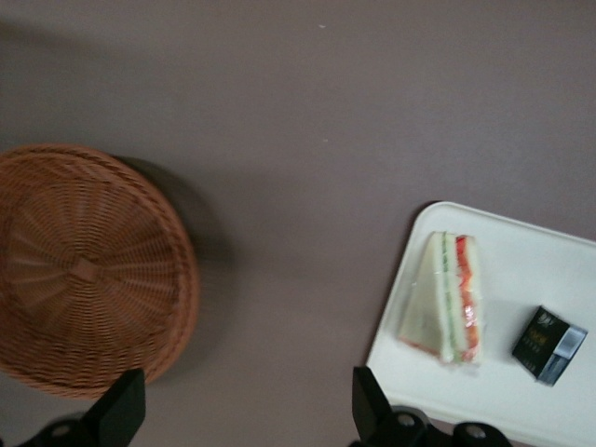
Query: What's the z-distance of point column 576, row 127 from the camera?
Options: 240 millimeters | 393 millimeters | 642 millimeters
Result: 393 millimeters
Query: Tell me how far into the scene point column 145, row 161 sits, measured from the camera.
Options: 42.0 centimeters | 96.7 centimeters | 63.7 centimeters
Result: 42.0 centimeters
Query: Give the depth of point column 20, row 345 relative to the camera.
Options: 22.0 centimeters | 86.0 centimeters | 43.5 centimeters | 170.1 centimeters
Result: 43.5 centimeters
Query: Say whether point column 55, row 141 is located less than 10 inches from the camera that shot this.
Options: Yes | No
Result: No
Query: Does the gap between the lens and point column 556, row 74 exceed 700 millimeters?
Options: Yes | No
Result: No
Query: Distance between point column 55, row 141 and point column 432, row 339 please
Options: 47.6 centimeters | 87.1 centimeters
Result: 47.6 centimeters
